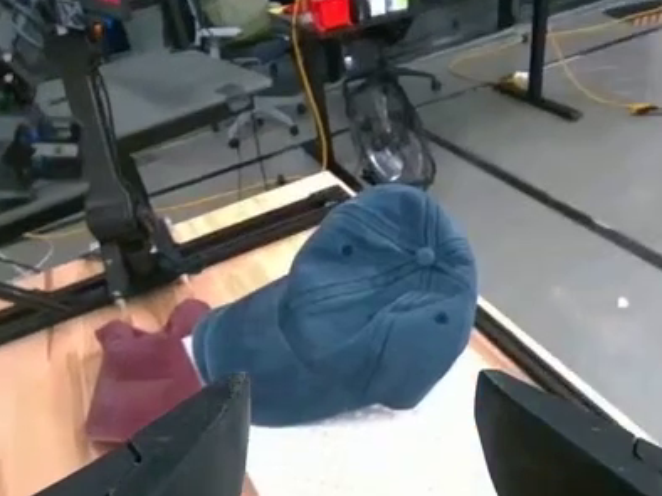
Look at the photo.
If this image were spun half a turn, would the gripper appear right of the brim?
no
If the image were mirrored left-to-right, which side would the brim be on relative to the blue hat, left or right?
right
